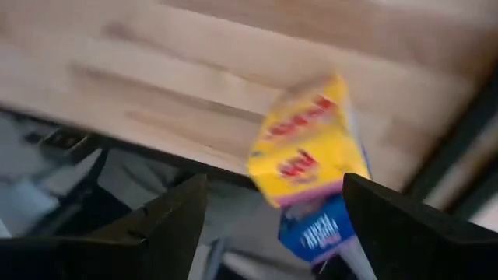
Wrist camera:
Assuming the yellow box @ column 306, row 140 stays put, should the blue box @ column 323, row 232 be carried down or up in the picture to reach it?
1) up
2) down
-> 1)
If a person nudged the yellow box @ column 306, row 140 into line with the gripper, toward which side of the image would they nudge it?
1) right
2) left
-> 2)
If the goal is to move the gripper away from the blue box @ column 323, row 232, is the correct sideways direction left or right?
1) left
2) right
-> 1)
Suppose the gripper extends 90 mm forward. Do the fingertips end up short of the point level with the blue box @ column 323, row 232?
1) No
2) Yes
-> 1)
